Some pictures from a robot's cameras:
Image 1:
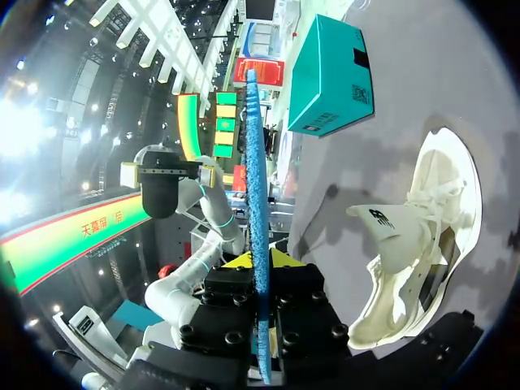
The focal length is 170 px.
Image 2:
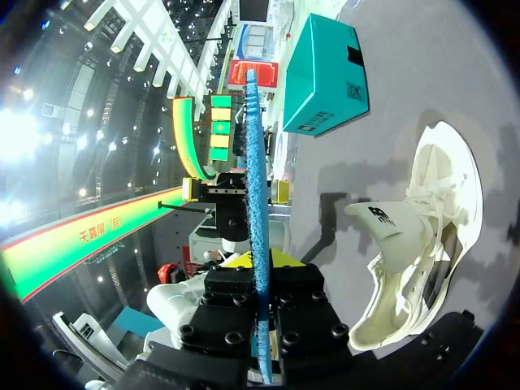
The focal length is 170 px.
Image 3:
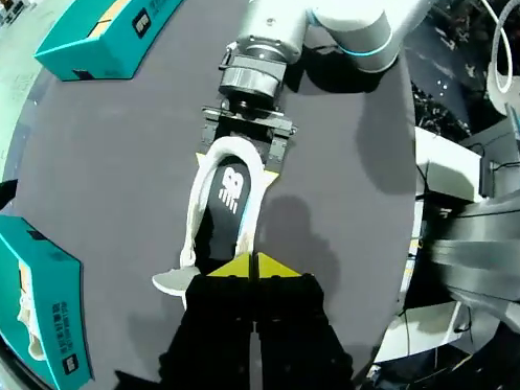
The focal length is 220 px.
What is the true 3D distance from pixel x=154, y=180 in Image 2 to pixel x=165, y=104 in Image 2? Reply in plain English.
As the crow flies, pixel x=154, y=180 in Image 2 to pixel x=165, y=104 in Image 2 is 10.9 ft.
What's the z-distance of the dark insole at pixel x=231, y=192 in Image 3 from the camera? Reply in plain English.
The z-distance from the camera to the dark insole at pixel x=231, y=192 in Image 3 is 1.0 ft.
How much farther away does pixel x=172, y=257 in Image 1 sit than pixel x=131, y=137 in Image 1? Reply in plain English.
The range offset of pixel x=172, y=257 in Image 1 beyond pixel x=131, y=137 in Image 1 is 7.3 ft.
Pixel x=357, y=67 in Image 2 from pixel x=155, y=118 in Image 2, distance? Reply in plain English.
The segment joining pixel x=357, y=67 in Image 2 and pixel x=155, y=118 in Image 2 has a length of 24.4 ft.
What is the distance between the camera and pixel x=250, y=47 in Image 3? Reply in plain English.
Pixel x=250, y=47 in Image 3 lies at roughly 0.8 ft from the camera.
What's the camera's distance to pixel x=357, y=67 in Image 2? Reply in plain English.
Pixel x=357, y=67 in Image 2 is at a depth of 1.0 ft.
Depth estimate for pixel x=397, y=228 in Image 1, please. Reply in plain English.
The camera's distance to pixel x=397, y=228 in Image 1 comes out to 0.3 ft.
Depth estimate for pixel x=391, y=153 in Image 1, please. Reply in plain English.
The depth of pixel x=391, y=153 in Image 1 is 0.8 ft.
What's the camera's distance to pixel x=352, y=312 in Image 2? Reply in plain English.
Pixel x=352, y=312 in Image 2 has a depth from the camera of 0.9 ft.
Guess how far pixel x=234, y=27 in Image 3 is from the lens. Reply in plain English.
The camera sees pixel x=234, y=27 in Image 3 at a depth of 1.3 ft.
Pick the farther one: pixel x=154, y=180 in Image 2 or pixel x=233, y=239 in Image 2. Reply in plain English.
Between pixel x=154, y=180 in Image 2 and pixel x=233, y=239 in Image 2, the one lying at greater depth is pixel x=154, y=180 in Image 2.
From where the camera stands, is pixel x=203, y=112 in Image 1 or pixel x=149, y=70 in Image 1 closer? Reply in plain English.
Comparing pixel x=203, y=112 in Image 1 and pixel x=149, y=70 in Image 1, the smaller distance from the camera belongs to pixel x=149, y=70 in Image 1.
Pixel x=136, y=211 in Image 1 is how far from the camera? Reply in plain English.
Seen from the camera, pixel x=136, y=211 in Image 1 lies at a depth of 16.7 ft.
